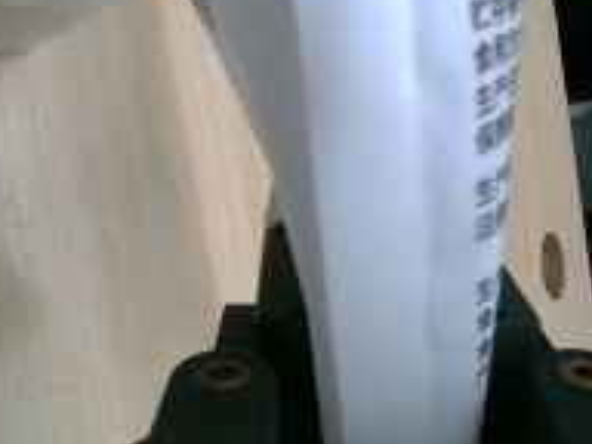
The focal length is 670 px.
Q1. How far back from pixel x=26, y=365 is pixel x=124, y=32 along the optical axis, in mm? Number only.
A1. 35

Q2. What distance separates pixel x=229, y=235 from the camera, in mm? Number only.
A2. 240

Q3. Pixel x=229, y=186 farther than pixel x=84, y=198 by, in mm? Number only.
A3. 44

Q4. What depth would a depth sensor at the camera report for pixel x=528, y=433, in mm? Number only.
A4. 75

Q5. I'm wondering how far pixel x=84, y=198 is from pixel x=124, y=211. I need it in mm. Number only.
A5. 14

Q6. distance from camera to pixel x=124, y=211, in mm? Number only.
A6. 209

